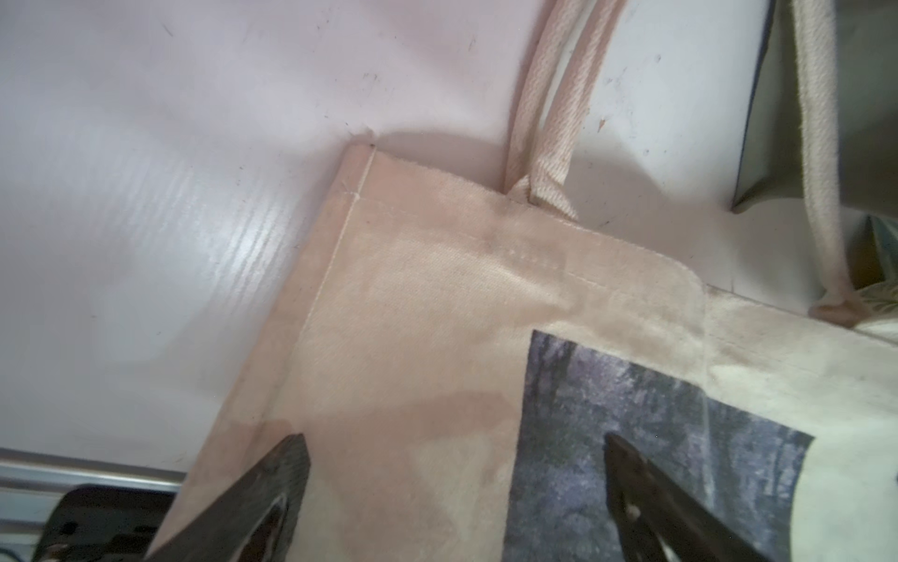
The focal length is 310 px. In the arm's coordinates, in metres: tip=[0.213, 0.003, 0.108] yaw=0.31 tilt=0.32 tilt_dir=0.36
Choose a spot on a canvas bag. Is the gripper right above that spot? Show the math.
Canvas bag: pixel (450, 291)
Spot straight below the gripper: (433, 400)
Offset right in the image ≈ 0.014 m
Offset up in the image ≈ 0.029 m
Image right, in the arm's axes = (cos(yaw), sin(yaw)) = (cos(0.31), sin(0.31)) = (0.952, 0.305)
Image up, in the arm's axes = (-sin(yaw), cos(yaw)) = (-0.305, 0.952)
Move = offset right × image right + offset up × image up = 0.014 × (0.952, 0.305) + 0.029 × (-0.305, 0.952) = (0.004, 0.032) m
New position = tip + move = (0.213, 0.003) + (0.004, 0.032) = (0.217, 0.035) m
Distance to move = √(0.004² + 0.032²) = 0.032 m
Lined up (within 0.02 m)? 0.032 ≥ 0.02, so no
